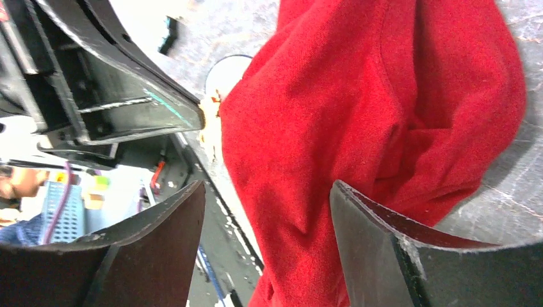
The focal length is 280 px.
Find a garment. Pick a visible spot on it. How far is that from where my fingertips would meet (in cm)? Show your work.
Where the fingertips would meet: at (267, 185), depth ≈ 15.0 cm
Garment: at (376, 102), depth ≈ 14.3 cm
Forward = object depth − fingertip depth = 14.3 − 15.0 = -0.7 cm
Right of the fingertips ≈ 5.7 cm
Down from the fingertips ≈ -4.4 cm
Straight-line distance = √(forward² + right² + down²) = √((-0.7)² + 5.7² + (-4.4)²) = 7.2 cm
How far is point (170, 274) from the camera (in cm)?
9.6
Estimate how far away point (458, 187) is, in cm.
13.9
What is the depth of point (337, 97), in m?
0.15
